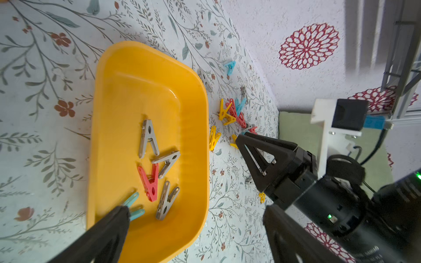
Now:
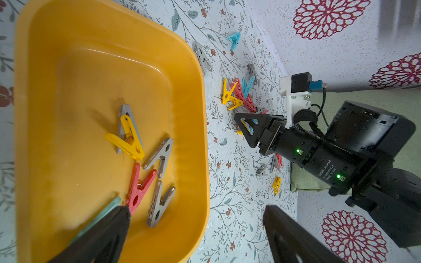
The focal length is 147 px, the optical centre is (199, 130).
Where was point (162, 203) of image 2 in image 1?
[168, 200]
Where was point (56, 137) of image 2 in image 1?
[99, 142]
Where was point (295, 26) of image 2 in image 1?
[280, 57]
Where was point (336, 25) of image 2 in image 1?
[313, 60]
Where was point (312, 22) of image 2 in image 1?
[294, 56]
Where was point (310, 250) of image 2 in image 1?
on the gripper
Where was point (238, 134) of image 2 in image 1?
[231, 146]
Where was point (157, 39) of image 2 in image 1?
[176, 71]
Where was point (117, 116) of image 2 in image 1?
[141, 128]
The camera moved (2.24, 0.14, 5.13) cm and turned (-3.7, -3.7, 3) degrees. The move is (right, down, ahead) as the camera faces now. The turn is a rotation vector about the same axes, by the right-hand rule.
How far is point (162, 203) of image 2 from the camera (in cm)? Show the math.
In image 1: (168, 200)
Lens distortion: small, but non-square pixels can throw off triangulation
Depth ≈ 20.9 cm
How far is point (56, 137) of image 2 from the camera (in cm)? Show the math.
In image 1: (99, 142)
Lens distortion: small
Corrected for the turn = (99, 142) rotated by (3.7, 3.7, -3) degrees = (113, 137)
Disparity in x = 113 - 56 = 57 px
Pixels from centre = 113 - 199 = -86 px
Depth = (focal length × move right - pixels from centre × move ahead) / disparity = (147 × 2.24 - (-86) × 5.13) / 57 = (329.28 - (-441.18)) / 57 = 770.46 / 57 = 13.5 cm
